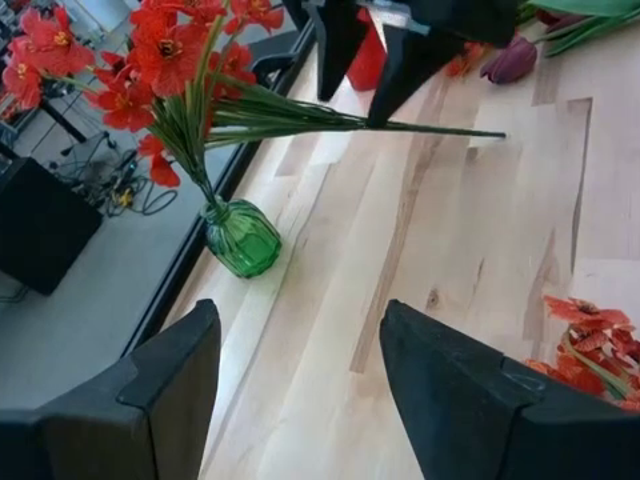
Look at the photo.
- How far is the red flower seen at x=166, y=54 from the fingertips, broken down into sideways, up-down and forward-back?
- 6.5 cm to the left / 7.3 cm up / 16.5 cm forward
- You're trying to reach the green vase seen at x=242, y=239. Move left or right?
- left
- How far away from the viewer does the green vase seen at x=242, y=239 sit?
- around 40.9 cm
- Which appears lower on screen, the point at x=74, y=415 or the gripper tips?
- the point at x=74, y=415
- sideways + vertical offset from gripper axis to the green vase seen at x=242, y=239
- 3.1 cm to the left / 8.0 cm down
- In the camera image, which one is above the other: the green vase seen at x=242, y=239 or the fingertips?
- the green vase seen at x=242, y=239
